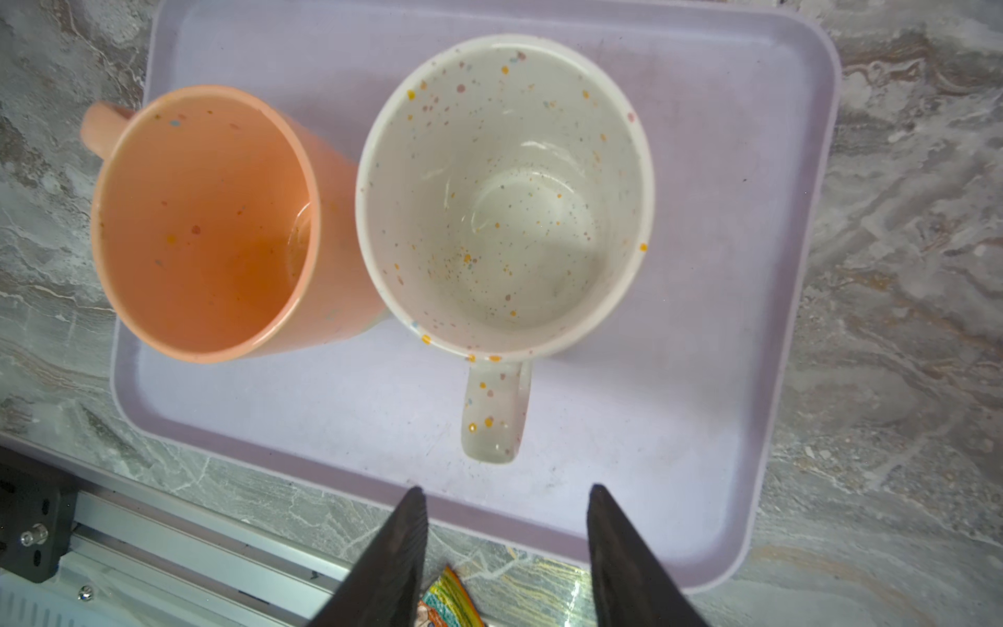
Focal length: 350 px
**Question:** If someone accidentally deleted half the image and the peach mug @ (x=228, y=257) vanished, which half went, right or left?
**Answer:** left

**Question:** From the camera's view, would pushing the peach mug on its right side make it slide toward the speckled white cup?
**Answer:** no

